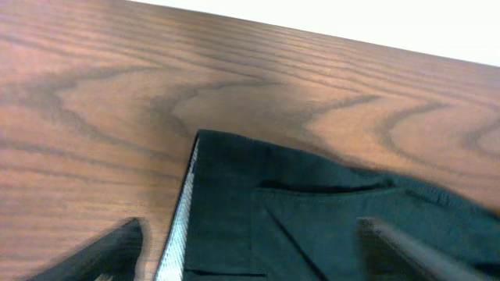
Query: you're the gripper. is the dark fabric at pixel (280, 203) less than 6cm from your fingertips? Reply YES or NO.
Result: NO
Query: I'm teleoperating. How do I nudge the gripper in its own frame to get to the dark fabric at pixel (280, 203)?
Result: 2.3cm right / 6.4cm down / 9.3cm forward
